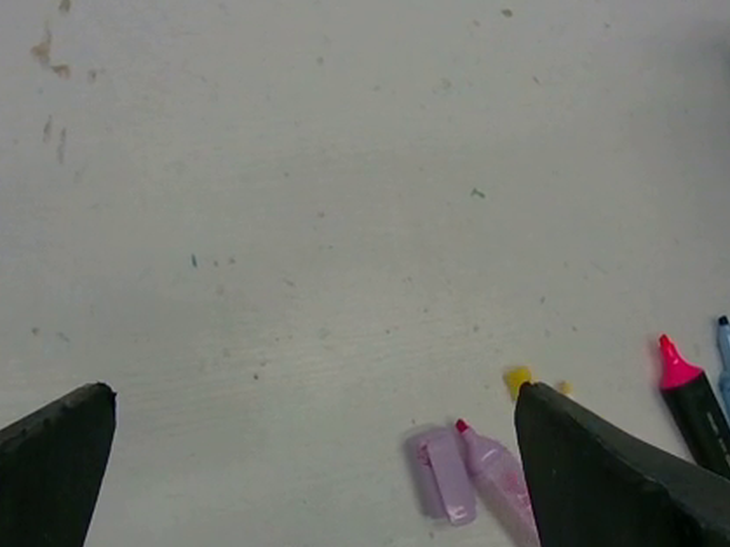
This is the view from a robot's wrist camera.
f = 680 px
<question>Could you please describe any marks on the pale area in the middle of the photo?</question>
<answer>It is dotted with small dark specks and a few greenish flecks.</answer>
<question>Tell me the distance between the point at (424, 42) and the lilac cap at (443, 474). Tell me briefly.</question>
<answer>About 0.243 m apart.</answer>
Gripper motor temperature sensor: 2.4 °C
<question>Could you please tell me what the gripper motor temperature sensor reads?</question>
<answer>2.4 °C</answer>
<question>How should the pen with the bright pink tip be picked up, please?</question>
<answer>By its black body, avoiding the inky tip.</answer>
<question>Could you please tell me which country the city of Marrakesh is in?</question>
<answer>Marrakesh is in Morocco.</answer>
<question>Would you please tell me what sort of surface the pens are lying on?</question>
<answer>They are lying on a flat, off-white surface.</answer>
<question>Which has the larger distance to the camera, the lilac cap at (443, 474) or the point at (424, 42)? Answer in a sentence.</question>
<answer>The point at (424, 42) is further away.</answer>
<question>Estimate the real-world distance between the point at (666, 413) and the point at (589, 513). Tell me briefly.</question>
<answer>Estimated: 0.302 m.</answer>
